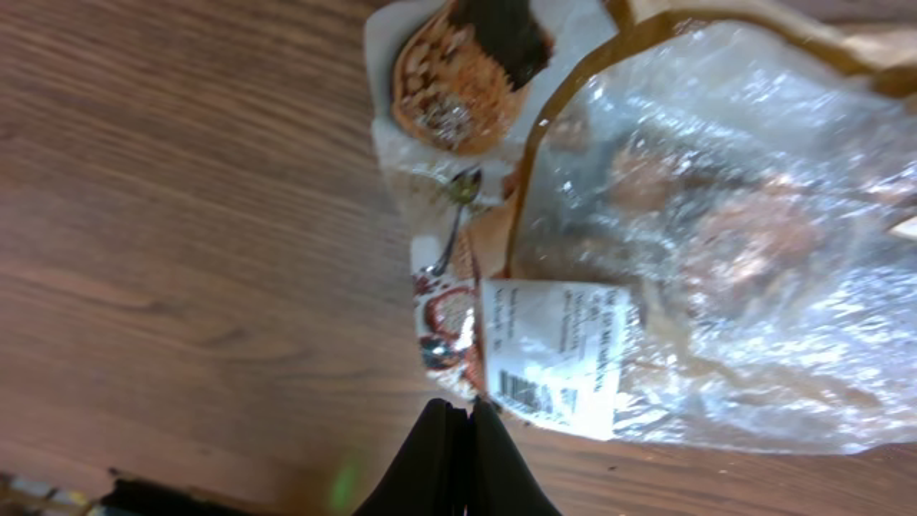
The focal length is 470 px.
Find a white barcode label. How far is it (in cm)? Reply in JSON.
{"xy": [555, 323], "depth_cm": 11.9}
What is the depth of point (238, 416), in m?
0.254
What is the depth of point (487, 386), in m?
0.133
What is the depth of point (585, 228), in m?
0.113
